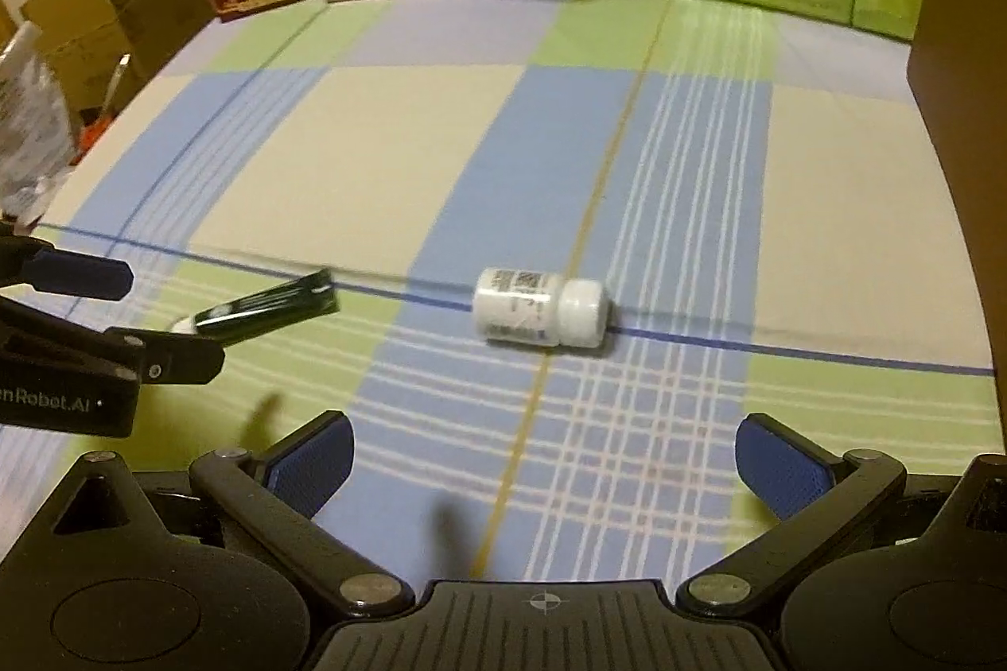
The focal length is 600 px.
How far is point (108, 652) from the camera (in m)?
0.037
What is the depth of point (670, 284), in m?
0.238
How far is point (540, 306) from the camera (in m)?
0.216
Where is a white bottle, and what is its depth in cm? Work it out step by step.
Location: (530, 308)
Edges: (473, 299), (607, 318)
Size in the image = sqrt((607 - 473)**2 + (318 - 299)**2) = 135 px
True size ~ 5.0 cm
Distance = focal length * true size / size in the image = 600 * 5.0 / 135 = 22.2 cm
